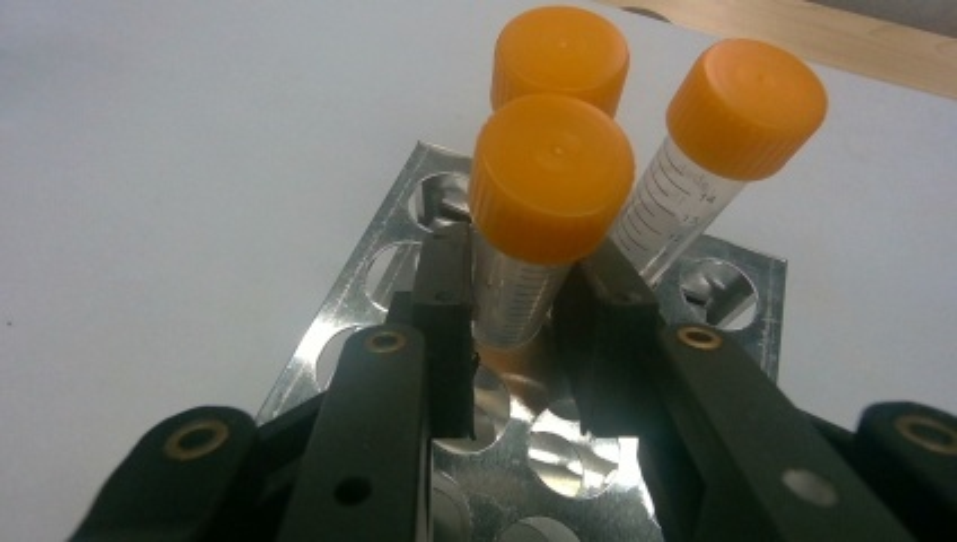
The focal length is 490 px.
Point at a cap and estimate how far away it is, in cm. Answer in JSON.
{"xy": [560, 48], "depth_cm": 7.5}
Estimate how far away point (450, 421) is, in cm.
7.9
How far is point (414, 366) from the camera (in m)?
0.068
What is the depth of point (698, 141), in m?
0.077
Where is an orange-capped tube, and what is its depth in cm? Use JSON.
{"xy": [748, 102], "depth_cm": 7.1}
